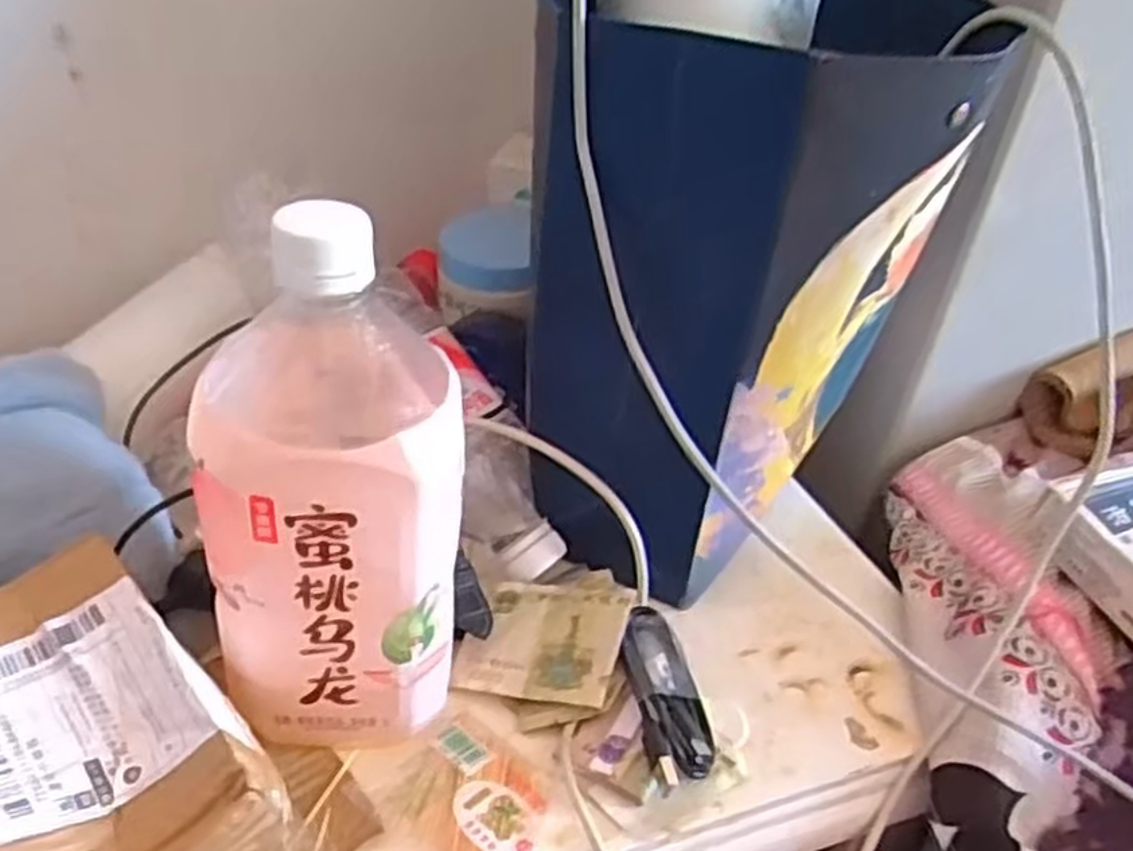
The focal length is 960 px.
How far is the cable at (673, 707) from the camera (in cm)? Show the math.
Opposite edges: (642, 605), (688, 780)
Real size ≈ 7.5 cm
Size in the image = √((688 − 642)² + (780 − 605)²) = 181 px
Depth = focal length × real size ÷ size in the image = 960 × 7.5 ÷ 181 = 39.8 cm
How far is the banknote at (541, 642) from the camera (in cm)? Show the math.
Opposite edges: (458, 645), (621, 645)
Real size ≈ 7.2 cm
Size in the image = 621 − 458 = 163 px
Depth = focal length × real size ÷ size in the image = 960 × 7.2 ÷ 163 = 42.4 cm
